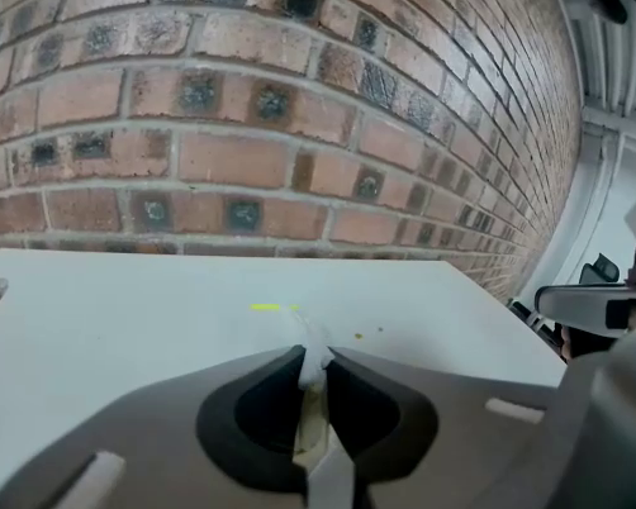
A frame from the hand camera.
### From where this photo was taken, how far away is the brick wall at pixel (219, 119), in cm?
14 cm

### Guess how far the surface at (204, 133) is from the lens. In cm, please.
14 cm

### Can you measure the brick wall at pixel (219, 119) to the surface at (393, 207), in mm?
248 mm

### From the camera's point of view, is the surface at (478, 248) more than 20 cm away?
yep

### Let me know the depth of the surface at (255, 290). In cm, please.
17 cm

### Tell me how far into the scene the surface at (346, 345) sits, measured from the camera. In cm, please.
15 cm

